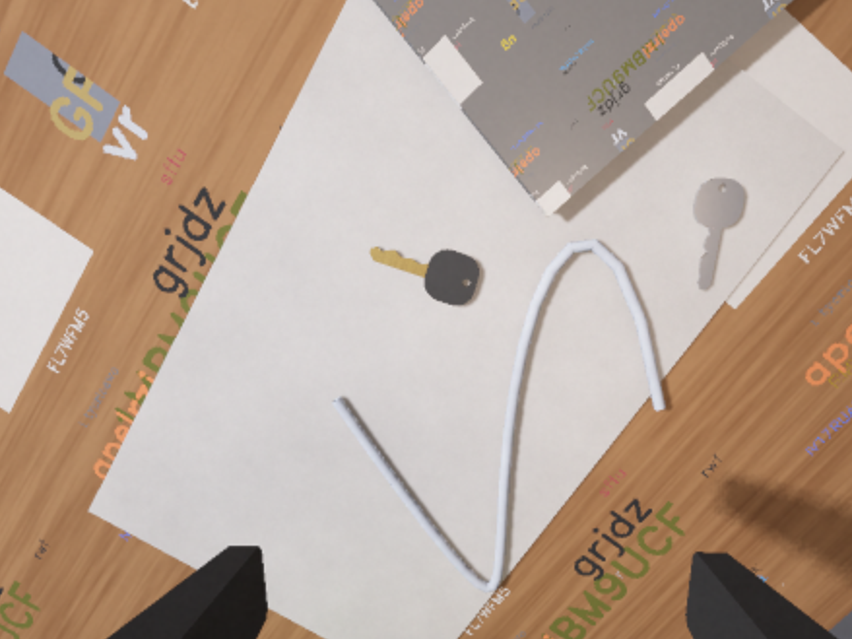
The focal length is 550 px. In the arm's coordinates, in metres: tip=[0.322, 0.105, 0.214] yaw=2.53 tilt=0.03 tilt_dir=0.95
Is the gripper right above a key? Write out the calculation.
Key: at (437, 272)
Where the gripper would land: (476, 364)
Gap right in the picture ≈ -0.020 m
Gap up in the picture ≈ 0.049 m
Picture right, in the arm's axes = (cos(yaw), sin(yaw)) = (cos(2.53), sin(2.53)) = (-0.819, 0.574)
Picture up, in the arm's axes = (-sin(yaw), cos(yaw)) = (-0.574, -0.819)
Move = gap right * picture right + gap up * picture up = -0.020 * (-0.819, 0.574) + 0.049 * (-0.574, -0.819) = (-0.012, -0.052) m
New position = tip + move = (0.322, 0.105) + (-0.012, -0.052) = (0.310, 0.053) m
Length of the move = sqrt((-0.012)^2 + (-0.052)^2) = 0.053 m
Lined up (within 0.02 m)? 0.053 >= 0.02, so no
